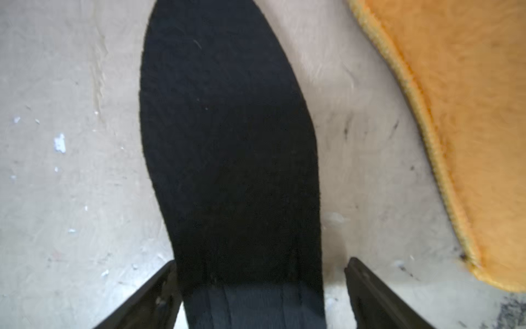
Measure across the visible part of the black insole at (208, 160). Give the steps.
Physical size ≈ 8.2 cm
Opposite edges: (146, 164), (316, 155)
Size in the image = sqrt((316 - 146)^2 + (164 - 155)^2) = 170 px
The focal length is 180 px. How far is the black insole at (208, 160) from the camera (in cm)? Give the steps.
Depth = focal length * physical size / size in the image = 180 * 8.2 / 170 = 8.7 cm
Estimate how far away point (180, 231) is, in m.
0.092
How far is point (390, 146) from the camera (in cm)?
9.4
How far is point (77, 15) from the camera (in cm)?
8.6
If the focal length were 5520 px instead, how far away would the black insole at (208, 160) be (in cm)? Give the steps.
Depth = focal length * physical size / size in the image = 5520 * 8.2 / 170 = 266.3 cm
